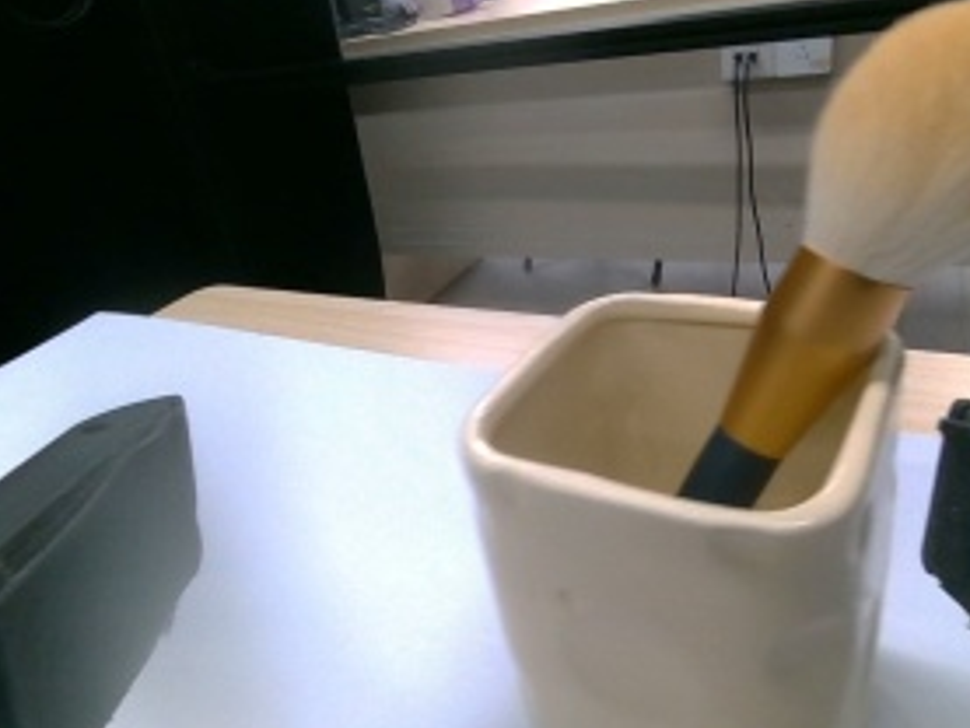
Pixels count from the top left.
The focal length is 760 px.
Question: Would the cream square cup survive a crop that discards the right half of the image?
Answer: No.

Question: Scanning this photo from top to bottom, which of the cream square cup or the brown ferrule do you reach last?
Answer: The cream square cup.

